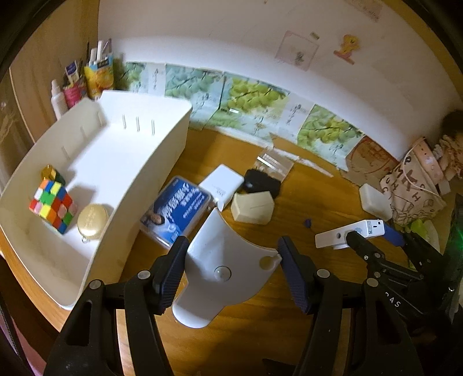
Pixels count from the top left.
Q: How broad is the white box at 222,185? Round it.
A: ~5 cm
Q: The blue card box at 176,210 and the black charger at 260,182: which one is nearer to the camera?
A: the blue card box
Q: Pick the nearer of the white box at 222,185 and the white bin at 156,167.
A: the white bin
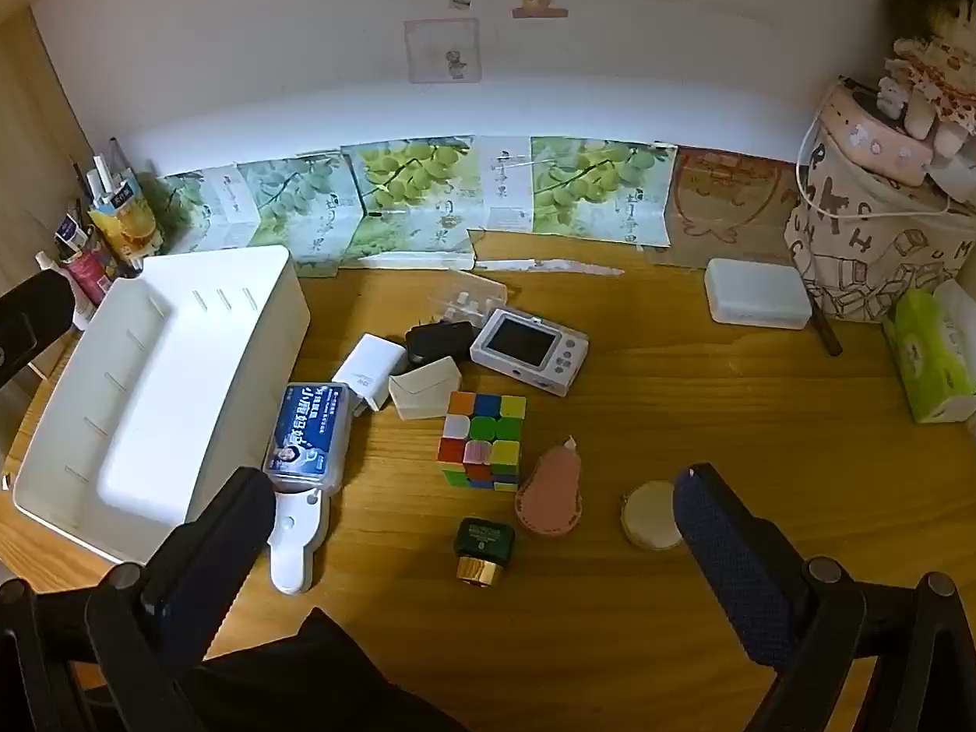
Q: The pale round disc at 653,515 and the white wedge-shaped box at 427,388: which one is nearer to the camera?
A: the pale round disc
Q: Pick the nearer of the pink teardrop-shaped pouch at 553,494 and the black case at 440,339.
A: the pink teardrop-shaped pouch
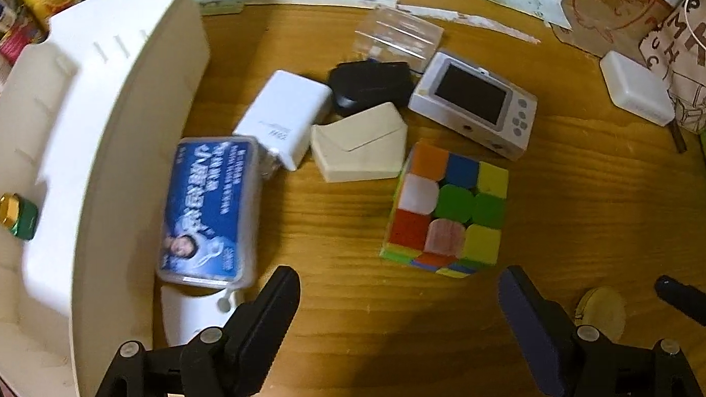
Q: The blue-labelled box at 209,212 and the white handheld console at 475,102: which one is nearer to the camera?
A: the blue-labelled box
Q: Pick the nearer of the beige envelope-shaped case at 360,148 and the multicoloured puzzle cube at 449,212.
A: the multicoloured puzzle cube
